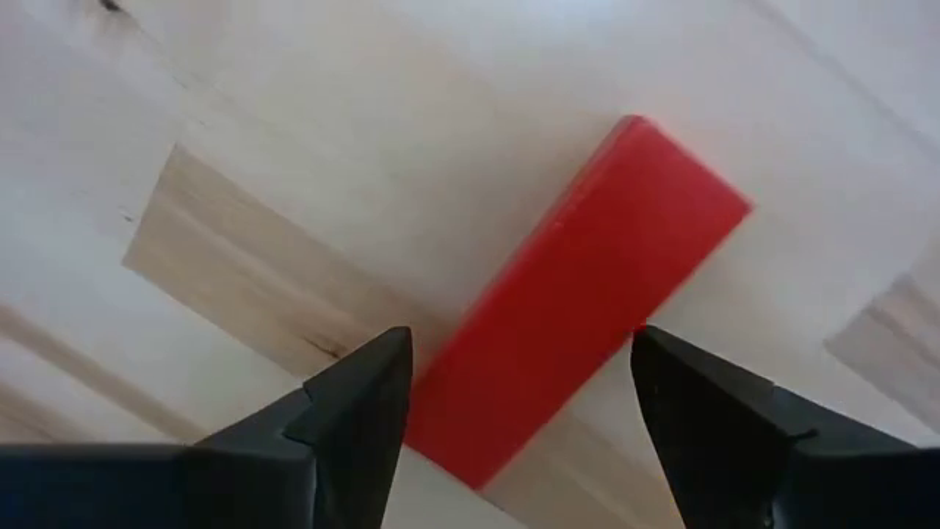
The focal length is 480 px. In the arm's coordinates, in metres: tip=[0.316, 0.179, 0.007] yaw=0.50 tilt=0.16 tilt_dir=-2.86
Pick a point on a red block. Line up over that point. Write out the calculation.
Red block: pixel (485, 397)
Going straight down, the gripper lands at: (523, 348)
Offset right in the picture ≈ -0.009 m
Offset up in the picture ≈ -0.014 m
Picture right, in the arm's axes = (cos(yaw), sin(yaw)) = (cos(0.50), sin(0.50)) = (0.878, 0.479)
Picture up, in the arm's axes = (-sin(yaw), cos(yaw)) = (-0.479, 0.878)
Move = offset right * picture right + offset up * picture up = -0.009 * (0.878, 0.479) + (-0.014) * (-0.479, 0.878) = (-0.001, -0.017) m
New position = tip + move = (0.316, 0.179) + (-0.001, -0.017) = (0.315, 0.162) m
Distance to move = sqrt((-0.001)^2 + (-0.017)^2) = 0.017 m
Lined up to begin with (within 0.02 m)? 0.017 < 0.02, so yes
